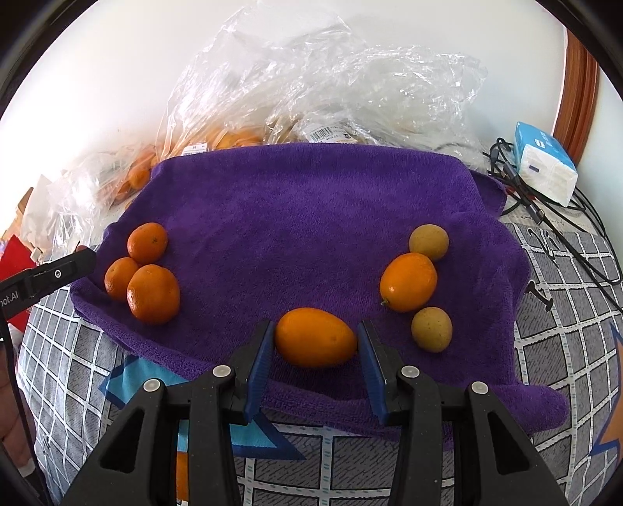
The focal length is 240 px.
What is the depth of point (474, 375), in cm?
9.8
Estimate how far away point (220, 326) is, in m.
0.144
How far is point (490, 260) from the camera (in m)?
0.117
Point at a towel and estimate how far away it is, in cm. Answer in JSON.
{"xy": [311, 202], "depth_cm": 20.4}
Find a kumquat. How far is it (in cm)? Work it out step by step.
Location: (316, 337)
Endpoints: (315, 308), (315, 368)
Apparent size = 368 - 308 = 60 px
Physical size ≈ 2.9 cm
Distance = focal length * physical size / apparent size = 240 * 2.9 / 60 = 11.6 cm
